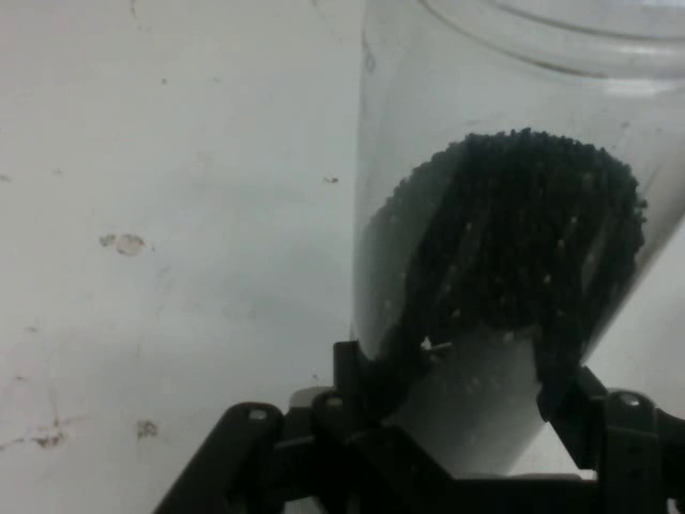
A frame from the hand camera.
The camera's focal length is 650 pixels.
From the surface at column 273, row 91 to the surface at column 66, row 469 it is 23.2 cm.
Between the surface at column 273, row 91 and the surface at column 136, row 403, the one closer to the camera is the surface at column 136, row 403.
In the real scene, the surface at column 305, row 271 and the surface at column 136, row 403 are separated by 9.0 cm, point to point.
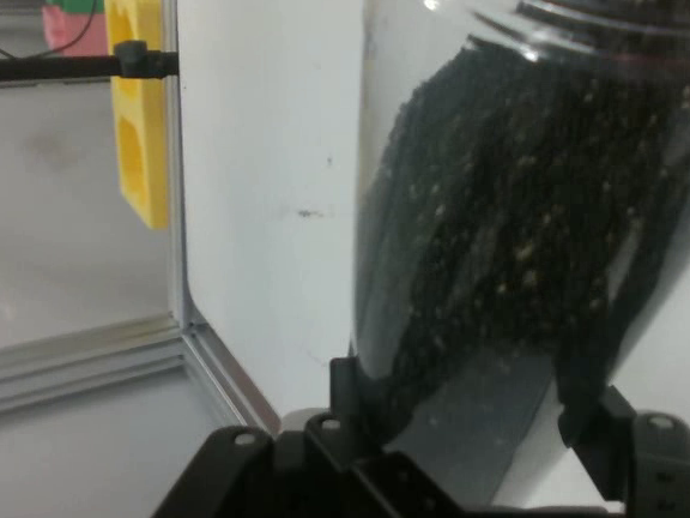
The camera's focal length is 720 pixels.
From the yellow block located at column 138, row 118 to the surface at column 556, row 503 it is 71.6 cm.
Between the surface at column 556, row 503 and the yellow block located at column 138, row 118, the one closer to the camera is the surface at column 556, row 503.
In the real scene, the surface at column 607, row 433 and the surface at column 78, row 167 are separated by 143.4 cm, point to point.
